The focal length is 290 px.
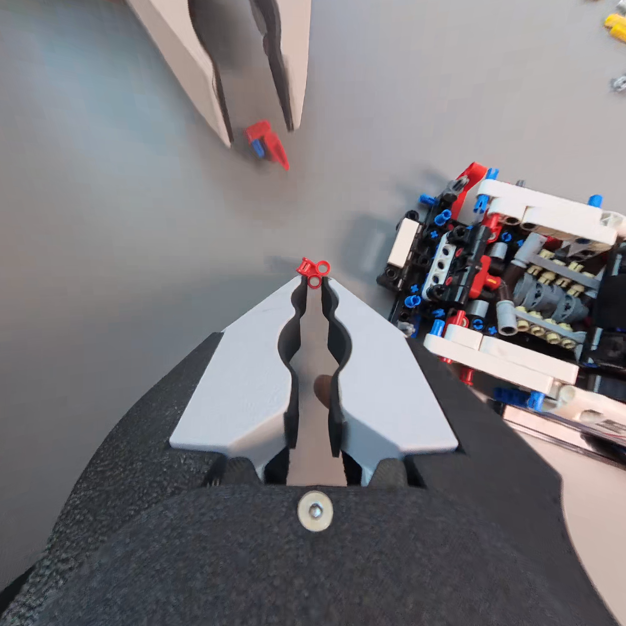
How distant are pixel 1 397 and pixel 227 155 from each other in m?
0.176

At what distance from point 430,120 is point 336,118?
0.060 metres

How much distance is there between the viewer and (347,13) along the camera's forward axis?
18.1cm

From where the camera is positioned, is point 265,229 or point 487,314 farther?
point 265,229

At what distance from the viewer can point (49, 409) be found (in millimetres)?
156

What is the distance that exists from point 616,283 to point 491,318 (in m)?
0.048

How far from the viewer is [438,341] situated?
0.447ft

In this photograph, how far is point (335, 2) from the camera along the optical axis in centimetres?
18.1

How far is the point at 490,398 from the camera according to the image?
0.554ft

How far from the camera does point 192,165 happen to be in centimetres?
17.0

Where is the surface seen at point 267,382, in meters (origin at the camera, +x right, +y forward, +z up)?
(-0.012, 0.079, -0.018)

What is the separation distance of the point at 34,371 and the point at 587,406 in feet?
0.867

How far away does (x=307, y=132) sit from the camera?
0.573ft

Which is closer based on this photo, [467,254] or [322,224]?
[467,254]

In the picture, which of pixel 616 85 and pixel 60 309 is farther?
pixel 616 85

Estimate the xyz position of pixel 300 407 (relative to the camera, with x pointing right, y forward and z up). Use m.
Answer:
(-0.007, 0.162, -0.051)

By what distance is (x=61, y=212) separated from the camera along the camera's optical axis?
16.4 cm
